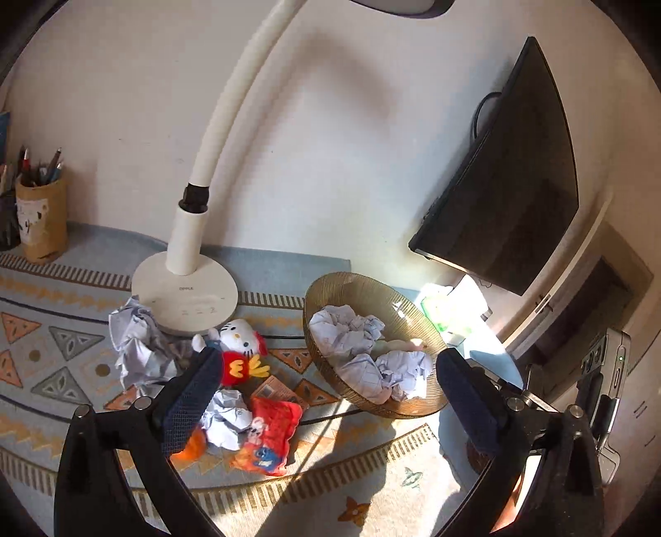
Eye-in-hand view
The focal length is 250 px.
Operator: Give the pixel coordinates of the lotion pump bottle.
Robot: I can't see the lotion pump bottle here.
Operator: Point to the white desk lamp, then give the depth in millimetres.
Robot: [186, 285], 314 millimetres
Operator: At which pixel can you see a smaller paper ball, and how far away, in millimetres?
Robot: [225, 417], 187 millimetres
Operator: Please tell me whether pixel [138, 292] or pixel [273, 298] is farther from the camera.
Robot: pixel [273, 298]
